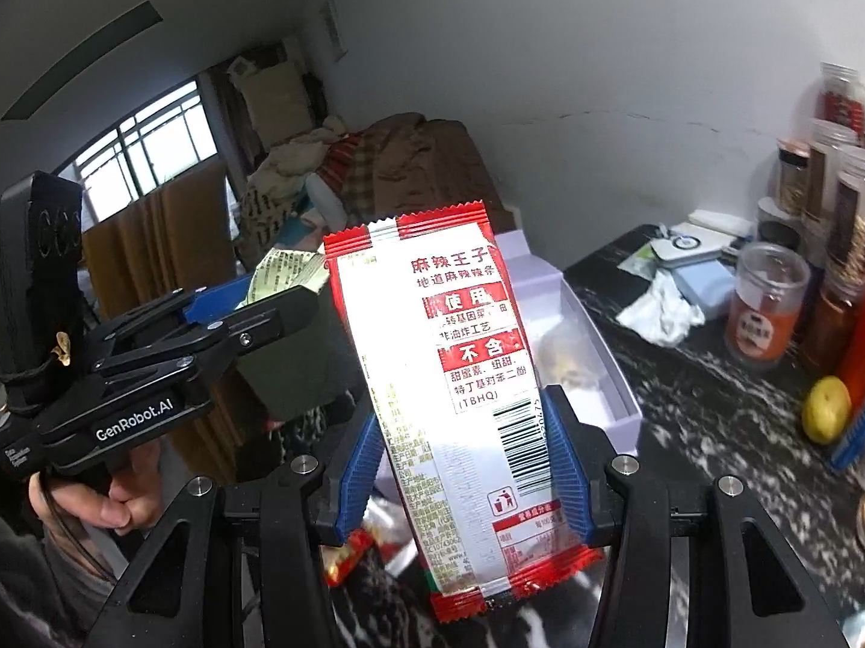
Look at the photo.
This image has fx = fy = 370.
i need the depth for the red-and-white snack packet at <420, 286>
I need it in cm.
11.7
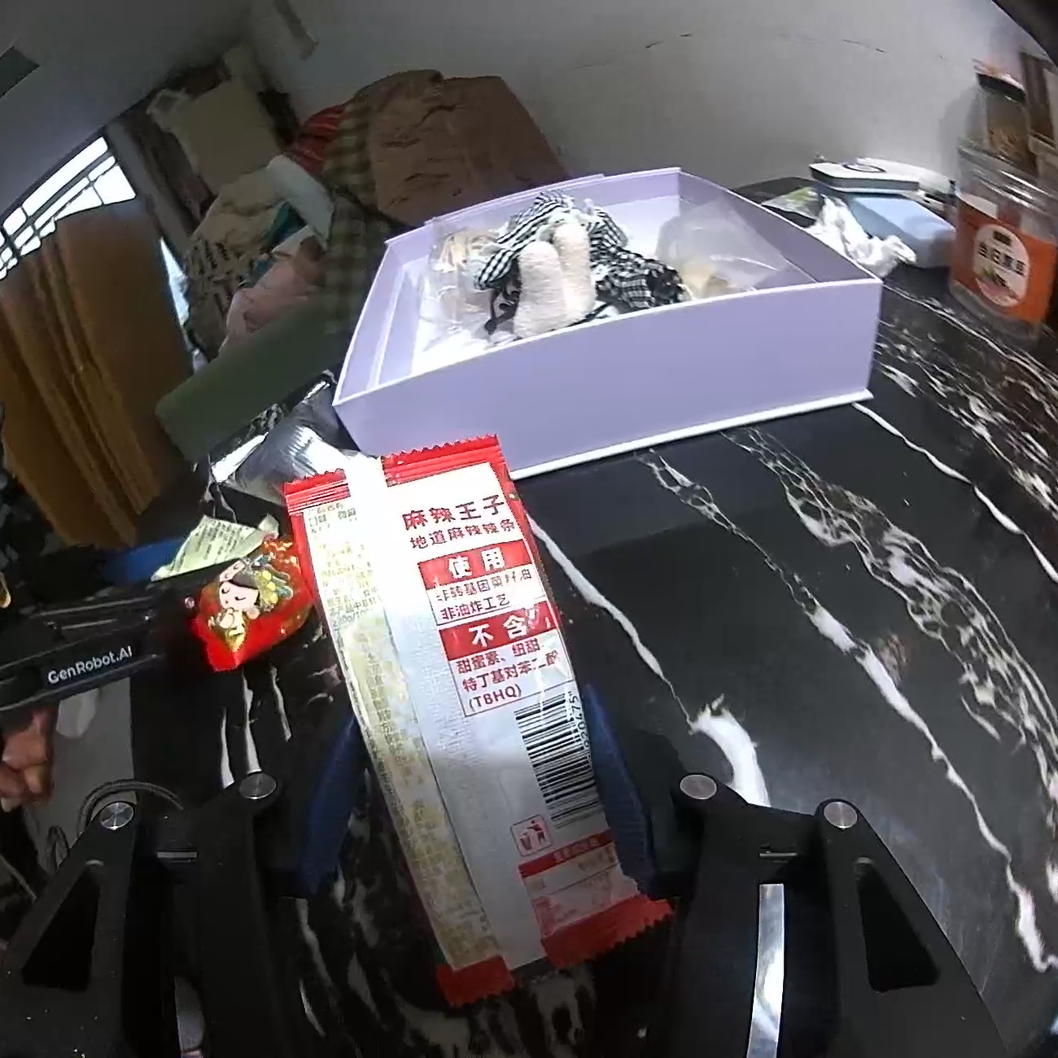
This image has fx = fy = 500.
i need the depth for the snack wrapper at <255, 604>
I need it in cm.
16.9
